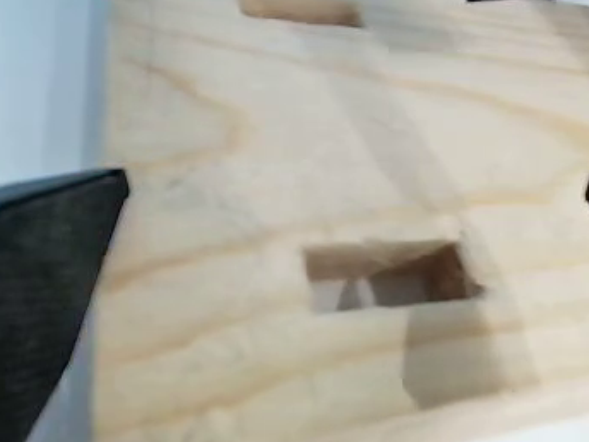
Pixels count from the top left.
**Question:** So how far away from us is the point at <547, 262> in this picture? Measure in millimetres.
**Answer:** 104

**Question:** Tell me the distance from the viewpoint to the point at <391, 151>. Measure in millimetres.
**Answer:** 112

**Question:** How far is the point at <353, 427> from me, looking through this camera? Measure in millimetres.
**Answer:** 88

